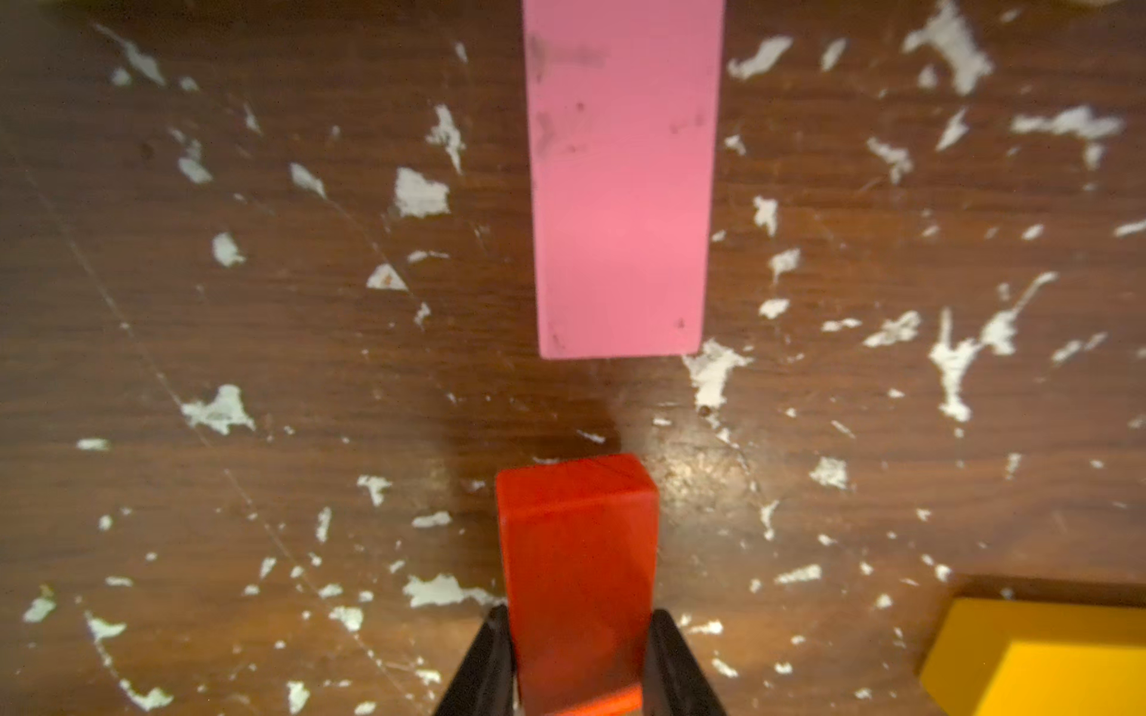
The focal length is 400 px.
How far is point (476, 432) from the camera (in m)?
0.088
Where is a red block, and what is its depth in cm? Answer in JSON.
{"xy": [575, 511], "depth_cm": 7.3}
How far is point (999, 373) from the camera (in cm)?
9.3
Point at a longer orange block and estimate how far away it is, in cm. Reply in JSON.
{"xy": [1020, 657], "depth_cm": 10.1}
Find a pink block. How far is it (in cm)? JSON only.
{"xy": [618, 279], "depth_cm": 6.7}
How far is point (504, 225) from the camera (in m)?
0.077
